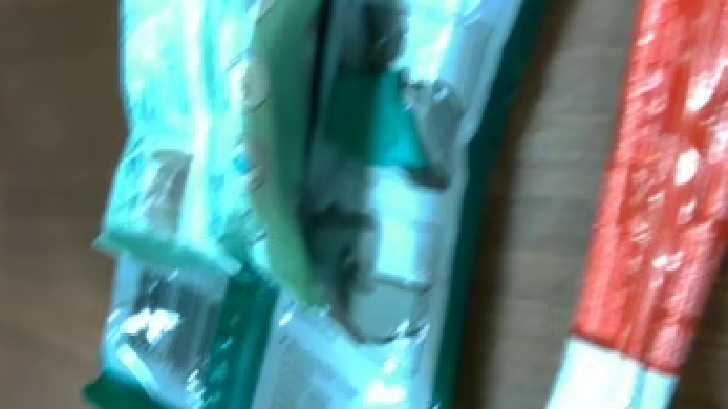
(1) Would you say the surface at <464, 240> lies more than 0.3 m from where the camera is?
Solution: no
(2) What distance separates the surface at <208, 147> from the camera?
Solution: It's about 0.176 m away.
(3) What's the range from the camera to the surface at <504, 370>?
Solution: Around 0.173 m.
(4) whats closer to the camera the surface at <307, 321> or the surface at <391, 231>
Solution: The surface at <391, 231> is nearer the lens.
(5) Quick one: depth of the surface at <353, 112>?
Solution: 0.172 m, roughly.
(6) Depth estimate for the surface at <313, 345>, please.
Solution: Looks like 0.194 m.
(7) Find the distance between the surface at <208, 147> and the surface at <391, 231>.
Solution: That's roughly 0.051 m.
